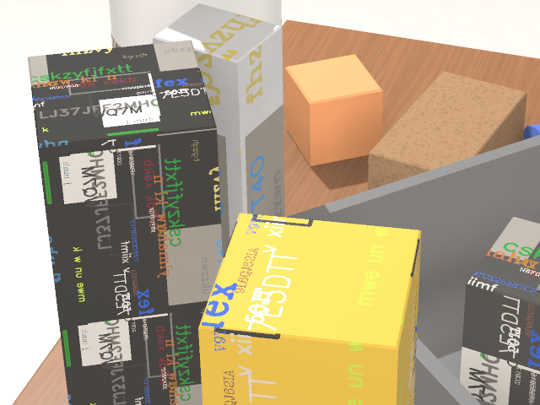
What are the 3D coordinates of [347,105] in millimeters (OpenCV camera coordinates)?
(47, -59, 980)

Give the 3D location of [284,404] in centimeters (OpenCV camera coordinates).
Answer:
(0.5, 7.1, 56.9)

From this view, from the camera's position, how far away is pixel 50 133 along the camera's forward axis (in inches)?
26.10

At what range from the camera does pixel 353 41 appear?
112.6 centimetres

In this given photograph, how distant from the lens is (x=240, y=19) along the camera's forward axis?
75.1 centimetres

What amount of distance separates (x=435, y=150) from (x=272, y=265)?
37.1 centimetres

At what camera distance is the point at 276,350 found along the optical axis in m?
0.555

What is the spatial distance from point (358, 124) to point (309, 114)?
0.111 ft

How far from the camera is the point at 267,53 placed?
29.20 inches

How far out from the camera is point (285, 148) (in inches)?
40.00

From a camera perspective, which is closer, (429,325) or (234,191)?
(234,191)

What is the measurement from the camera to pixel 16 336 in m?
1.871

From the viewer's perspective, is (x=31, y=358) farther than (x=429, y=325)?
Yes

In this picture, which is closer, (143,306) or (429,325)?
(143,306)

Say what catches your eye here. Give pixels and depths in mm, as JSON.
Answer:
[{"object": "box", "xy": [129, 217], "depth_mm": 683}]

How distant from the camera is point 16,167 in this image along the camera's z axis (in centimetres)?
216.1

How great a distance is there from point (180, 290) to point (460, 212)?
22.0 centimetres

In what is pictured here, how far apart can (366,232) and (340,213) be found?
0.233 meters
